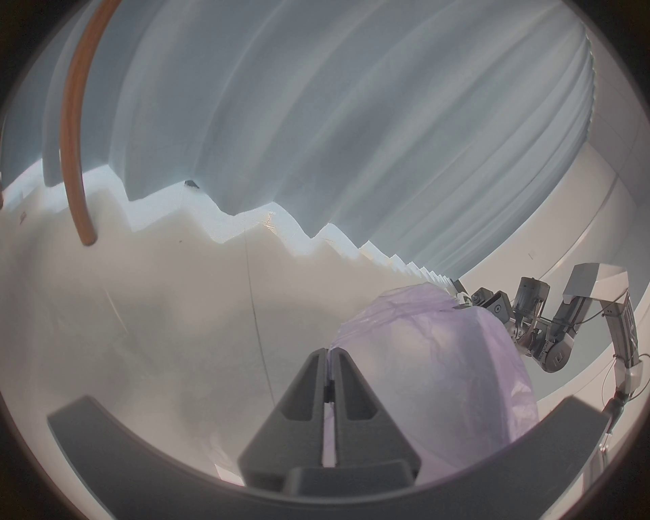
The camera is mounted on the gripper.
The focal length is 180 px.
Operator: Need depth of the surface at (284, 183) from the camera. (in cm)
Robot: About 38.5 centimeters.
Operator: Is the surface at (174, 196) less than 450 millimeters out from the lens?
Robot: yep
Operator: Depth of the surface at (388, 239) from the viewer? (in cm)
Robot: I'd estimate 67.4 centimeters.
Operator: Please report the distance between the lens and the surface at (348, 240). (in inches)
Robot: It's roughly 23.9 inches from the lens.
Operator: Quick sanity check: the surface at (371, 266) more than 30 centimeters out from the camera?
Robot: yep
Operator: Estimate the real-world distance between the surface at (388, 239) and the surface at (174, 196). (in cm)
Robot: Roughly 68.8 centimeters in a straight line.
